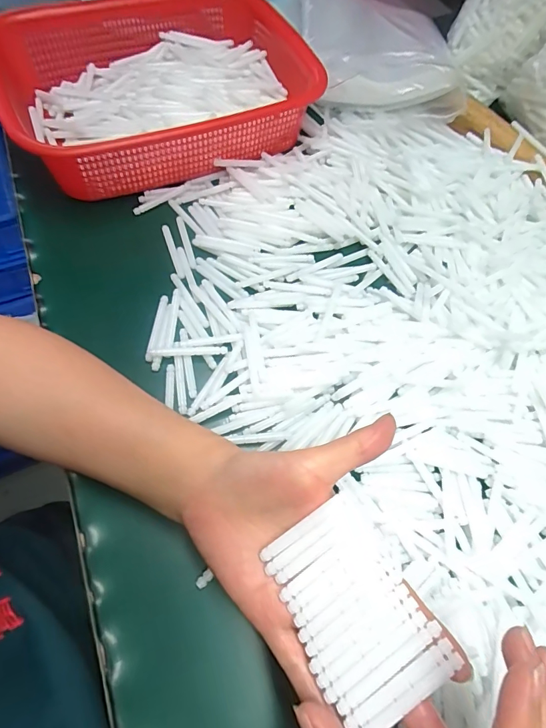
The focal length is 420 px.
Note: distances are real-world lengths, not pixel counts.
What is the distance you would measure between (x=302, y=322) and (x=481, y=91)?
0.393 m

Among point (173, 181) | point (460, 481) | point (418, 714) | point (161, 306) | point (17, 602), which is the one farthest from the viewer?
point (173, 181)

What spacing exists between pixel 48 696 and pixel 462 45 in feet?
2.198

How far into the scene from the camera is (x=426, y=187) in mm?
399

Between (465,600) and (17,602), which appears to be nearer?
(17,602)

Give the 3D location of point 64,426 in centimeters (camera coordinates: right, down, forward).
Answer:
(-12.4, 3.6, 25.7)

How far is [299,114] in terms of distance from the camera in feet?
1.313

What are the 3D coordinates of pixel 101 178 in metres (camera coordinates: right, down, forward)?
(-0.149, -0.162, 0.365)

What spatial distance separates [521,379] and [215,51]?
18.04 inches

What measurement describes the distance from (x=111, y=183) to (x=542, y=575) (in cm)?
44.9

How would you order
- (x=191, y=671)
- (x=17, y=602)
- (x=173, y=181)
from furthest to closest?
1. (x=173, y=181)
2. (x=191, y=671)
3. (x=17, y=602)

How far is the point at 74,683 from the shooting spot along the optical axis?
22.9cm

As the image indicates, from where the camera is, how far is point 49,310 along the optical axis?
0.346 meters

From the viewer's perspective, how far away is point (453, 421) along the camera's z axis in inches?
12.58

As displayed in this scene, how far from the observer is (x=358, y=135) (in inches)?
17.18

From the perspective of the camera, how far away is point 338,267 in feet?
1.248

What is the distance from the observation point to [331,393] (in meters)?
0.325

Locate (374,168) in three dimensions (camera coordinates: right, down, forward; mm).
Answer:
(102, -198, 415)

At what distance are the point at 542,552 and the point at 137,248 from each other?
0.389 metres

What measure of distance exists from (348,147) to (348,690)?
44.1 cm

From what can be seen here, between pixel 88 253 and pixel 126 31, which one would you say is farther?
pixel 126 31

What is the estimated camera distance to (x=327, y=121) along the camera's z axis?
452 mm

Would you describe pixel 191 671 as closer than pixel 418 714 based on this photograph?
No
